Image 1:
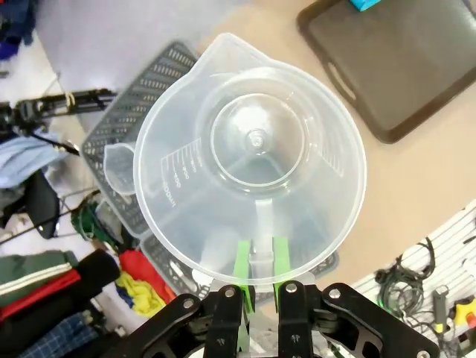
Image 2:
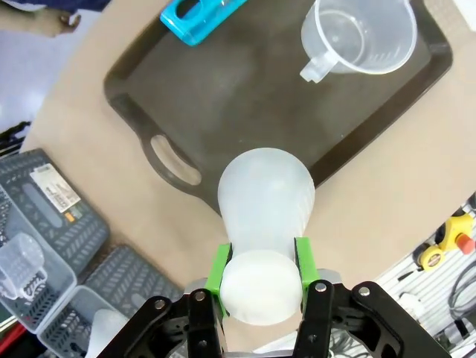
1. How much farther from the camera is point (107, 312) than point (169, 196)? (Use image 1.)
Roughly 1.96 metres farther from the camera.
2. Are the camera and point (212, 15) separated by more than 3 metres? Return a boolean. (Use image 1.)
false
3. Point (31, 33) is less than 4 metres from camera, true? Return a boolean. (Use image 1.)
true
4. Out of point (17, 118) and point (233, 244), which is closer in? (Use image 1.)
Point (233, 244) is in front.
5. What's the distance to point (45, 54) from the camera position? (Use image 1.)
Point (45, 54) sits about 1.66 metres away.
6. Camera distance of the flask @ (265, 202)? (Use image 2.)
Estimated at 0.17 metres.
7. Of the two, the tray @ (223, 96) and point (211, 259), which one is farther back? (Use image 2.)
Point (211, 259) is further.
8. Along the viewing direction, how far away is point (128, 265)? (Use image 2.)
Point (128, 265) sits about 0.38 metres away.
